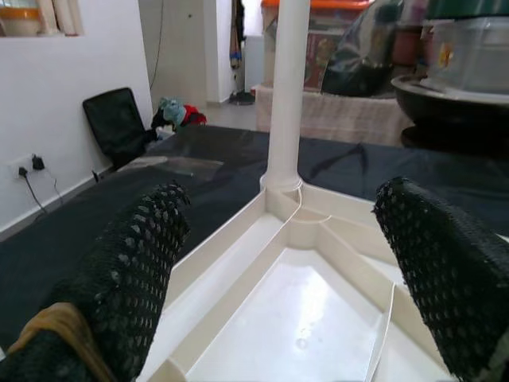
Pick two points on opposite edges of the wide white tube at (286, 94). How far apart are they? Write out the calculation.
Actual size ~ 3.1 cm
Opposite edges: (273, 94), (302, 95)
Size in pixels = sqrt((302 - 273)**2 + (95 - 94)**2) = 29 px
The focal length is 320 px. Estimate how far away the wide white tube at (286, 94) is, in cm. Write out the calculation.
Depth = focal length * actual size / size in pixels = 320 * 3.1 / 29 = 34.2 cm
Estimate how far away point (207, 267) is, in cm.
29.0
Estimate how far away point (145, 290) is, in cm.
7.0
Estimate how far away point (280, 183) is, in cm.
38.0
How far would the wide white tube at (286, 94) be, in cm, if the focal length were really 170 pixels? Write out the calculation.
Depth = focal length * actual size / size in pixels = 170 * 3.1 / 29 = 18.2 cm
